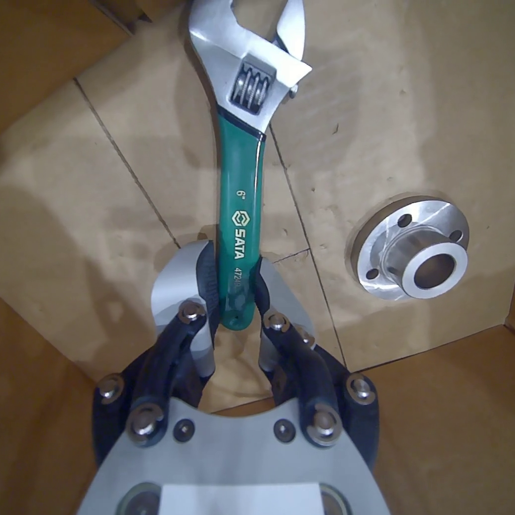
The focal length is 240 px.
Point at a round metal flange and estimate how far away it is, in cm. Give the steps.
Position in the image: (409, 251)
Edge pixels: (410, 197), (410, 297)
Span in the image = 297 - 197 = 100 px
True span ≈ 4.7 cm
Distance = focal length · true span / span in the image = 240 · 4.7 / 100 = 11.3 cm
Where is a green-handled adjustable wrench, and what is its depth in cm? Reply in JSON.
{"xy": [251, 71], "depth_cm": 8.0}
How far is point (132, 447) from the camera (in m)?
0.055
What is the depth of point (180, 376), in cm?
7.9
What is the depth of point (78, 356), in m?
0.160
